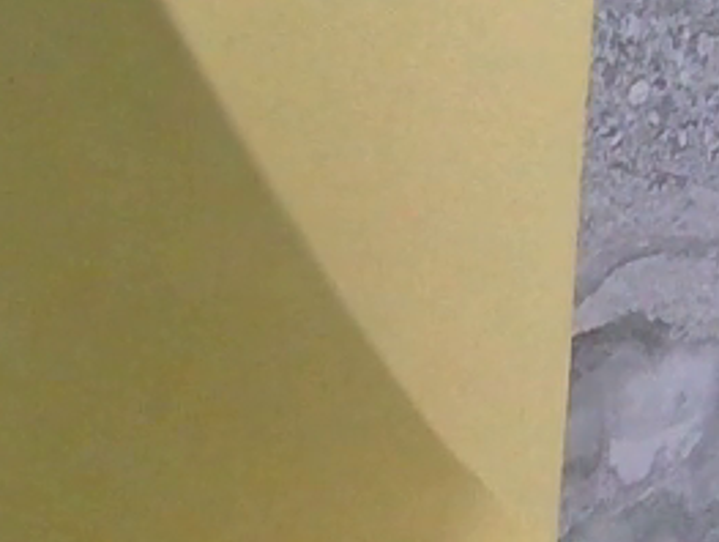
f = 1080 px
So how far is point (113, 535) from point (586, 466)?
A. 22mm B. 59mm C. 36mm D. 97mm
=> B. 59mm
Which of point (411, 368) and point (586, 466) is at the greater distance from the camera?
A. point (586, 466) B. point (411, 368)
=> A. point (586, 466)
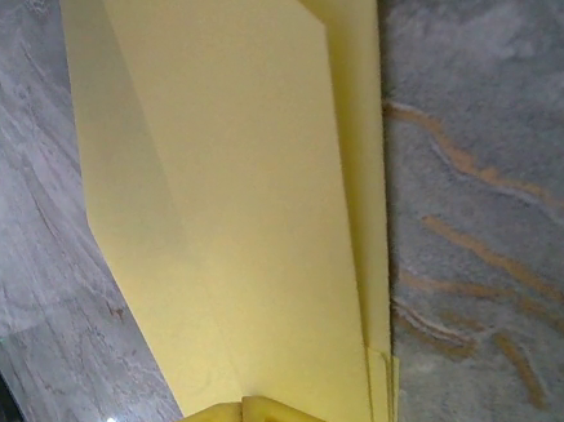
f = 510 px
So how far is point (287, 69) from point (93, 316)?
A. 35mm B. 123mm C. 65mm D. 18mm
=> B. 123mm
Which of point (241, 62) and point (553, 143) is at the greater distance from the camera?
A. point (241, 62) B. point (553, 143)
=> A. point (241, 62)
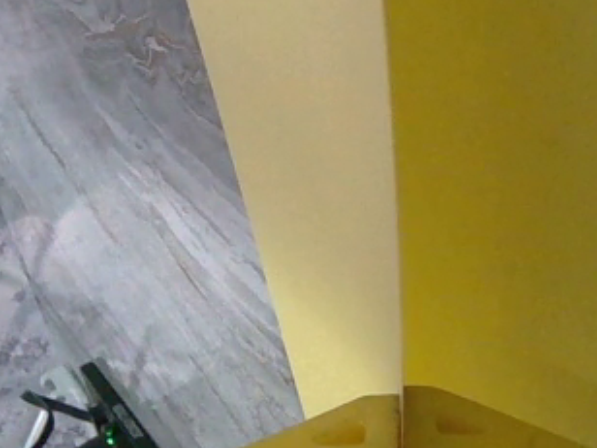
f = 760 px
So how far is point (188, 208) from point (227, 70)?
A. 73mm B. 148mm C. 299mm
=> A. 73mm
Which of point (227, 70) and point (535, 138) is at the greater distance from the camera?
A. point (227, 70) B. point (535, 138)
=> A. point (227, 70)
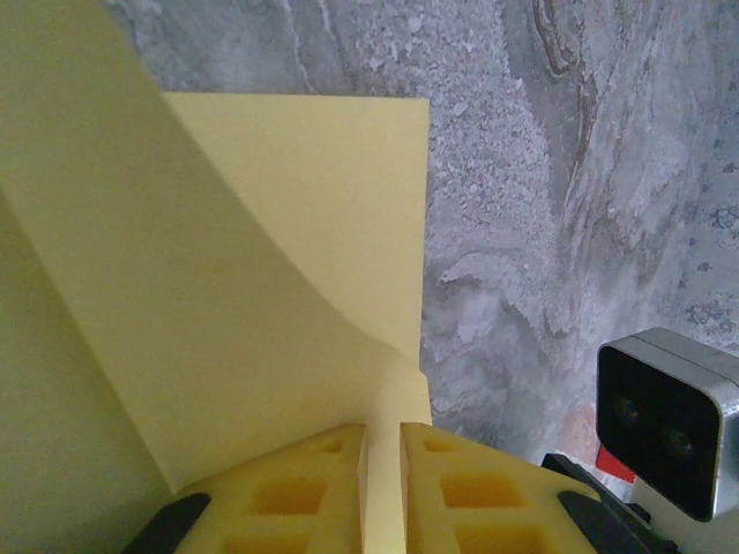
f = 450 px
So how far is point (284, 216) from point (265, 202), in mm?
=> 4mm.
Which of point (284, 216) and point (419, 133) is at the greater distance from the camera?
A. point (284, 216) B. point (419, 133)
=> B. point (419, 133)
